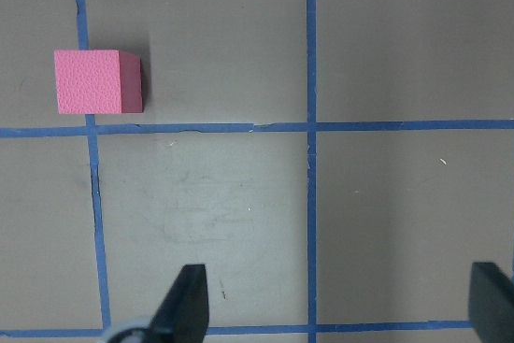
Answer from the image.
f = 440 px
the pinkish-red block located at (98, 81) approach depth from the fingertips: 10.4 in
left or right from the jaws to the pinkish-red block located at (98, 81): left
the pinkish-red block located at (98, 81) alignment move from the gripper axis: 8.4 in left, 2.5 in up
